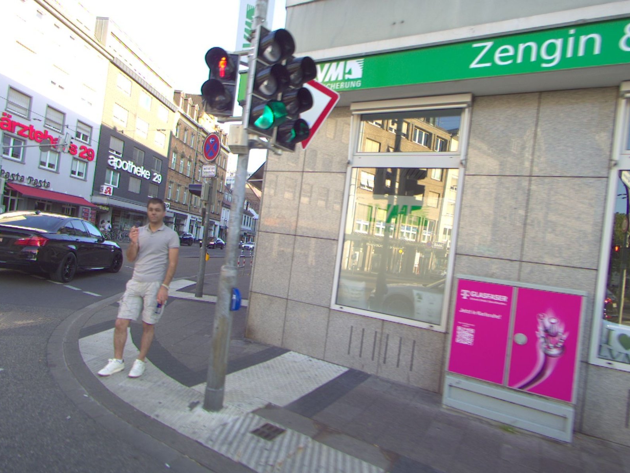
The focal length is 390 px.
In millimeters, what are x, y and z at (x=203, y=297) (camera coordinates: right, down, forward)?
(-2657, 1391, 9273)

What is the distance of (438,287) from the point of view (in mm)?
4467

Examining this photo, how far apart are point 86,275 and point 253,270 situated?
7246 millimetres

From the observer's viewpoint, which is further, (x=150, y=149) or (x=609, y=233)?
(x=150, y=149)

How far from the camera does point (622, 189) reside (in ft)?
11.8

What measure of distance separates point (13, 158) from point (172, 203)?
73.2 feet

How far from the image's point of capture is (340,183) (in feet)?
16.9

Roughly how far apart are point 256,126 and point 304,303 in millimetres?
2790

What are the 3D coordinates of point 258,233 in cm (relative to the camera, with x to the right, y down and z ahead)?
(-83, -4, 571)

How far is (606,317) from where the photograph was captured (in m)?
3.64

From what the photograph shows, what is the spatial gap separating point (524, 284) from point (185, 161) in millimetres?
54967

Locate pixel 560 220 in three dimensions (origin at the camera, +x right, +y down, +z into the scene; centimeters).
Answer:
(247, -15, 391)

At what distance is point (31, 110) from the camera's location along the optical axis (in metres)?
28.7

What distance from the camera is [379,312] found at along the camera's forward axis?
15.9 ft

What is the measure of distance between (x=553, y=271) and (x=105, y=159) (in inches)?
1603

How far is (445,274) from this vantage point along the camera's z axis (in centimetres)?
441

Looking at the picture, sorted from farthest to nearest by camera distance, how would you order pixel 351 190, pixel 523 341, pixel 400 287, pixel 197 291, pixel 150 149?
pixel 150 149, pixel 197 291, pixel 351 190, pixel 400 287, pixel 523 341

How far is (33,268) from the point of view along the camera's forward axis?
7651 millimetres

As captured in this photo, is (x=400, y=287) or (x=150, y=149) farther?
(x=150, y=149)

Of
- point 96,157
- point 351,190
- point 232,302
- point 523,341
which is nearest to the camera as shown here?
point 523,341

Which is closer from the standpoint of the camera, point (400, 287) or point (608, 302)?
point (608, 302)

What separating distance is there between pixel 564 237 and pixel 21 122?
113 feet

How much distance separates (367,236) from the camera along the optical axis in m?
5.07
